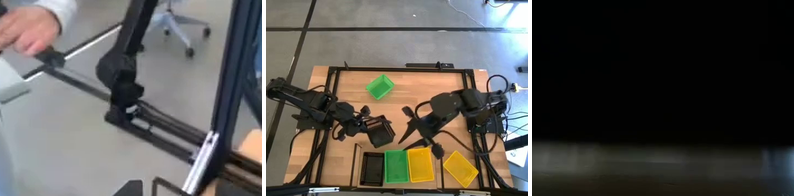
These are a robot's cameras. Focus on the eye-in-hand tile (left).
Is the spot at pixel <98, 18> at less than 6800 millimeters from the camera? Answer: yep
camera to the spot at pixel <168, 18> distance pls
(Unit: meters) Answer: The camera is 2.981 meters from the spot at pixel <168, 18>.
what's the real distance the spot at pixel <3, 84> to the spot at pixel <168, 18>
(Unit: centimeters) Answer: 219.5 centimeters
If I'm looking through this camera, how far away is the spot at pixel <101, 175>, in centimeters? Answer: I'd say 174.1 centimeters.
